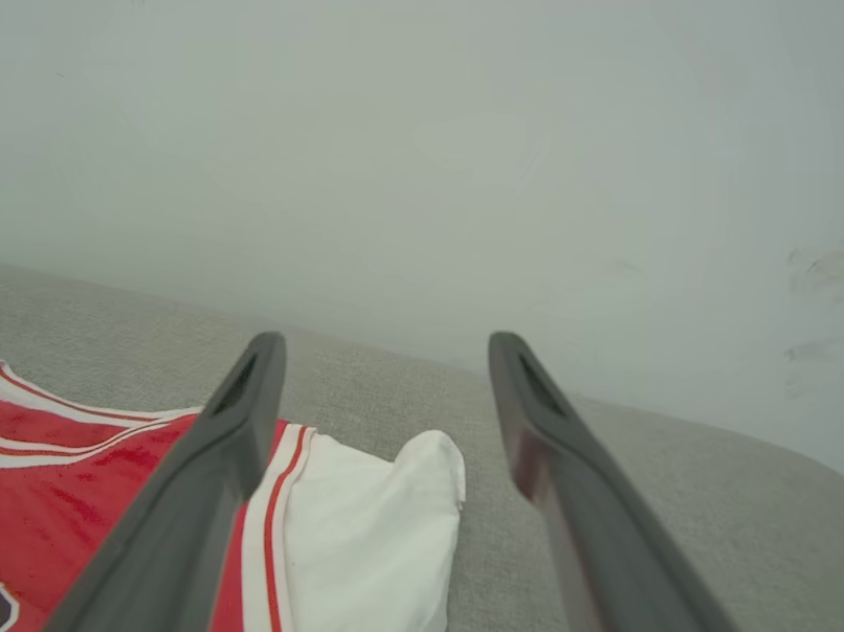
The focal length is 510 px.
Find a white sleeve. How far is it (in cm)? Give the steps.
Position in the image: (375, 508)
Endpoints: (288, 565), (450, 565)
Size in pixels = 450 - 288 = 162 px
Physical size ≈ 7.1 cm
Depth = focal length * physical size / size in pixels = 510 * 7.1 / 162 = 22.4 cm
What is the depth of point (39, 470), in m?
0.240
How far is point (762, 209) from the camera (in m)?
0.479
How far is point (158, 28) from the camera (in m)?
0.532
